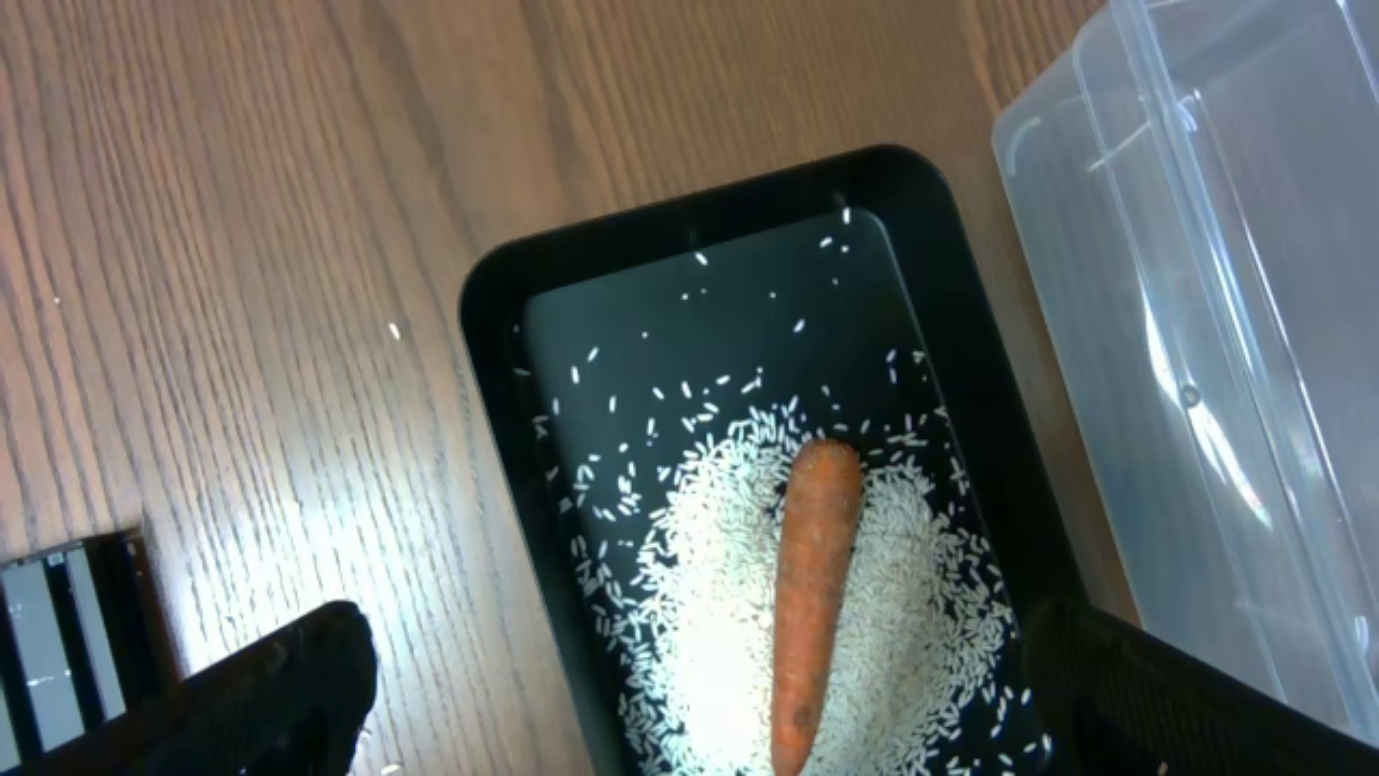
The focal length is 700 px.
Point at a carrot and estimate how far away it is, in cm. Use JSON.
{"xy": [826, 475], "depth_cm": 25.9}
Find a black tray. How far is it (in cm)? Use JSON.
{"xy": [600, 281], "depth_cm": 28.1}
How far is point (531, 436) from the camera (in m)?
0.271
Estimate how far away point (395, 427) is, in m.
0.269
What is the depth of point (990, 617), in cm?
28.9
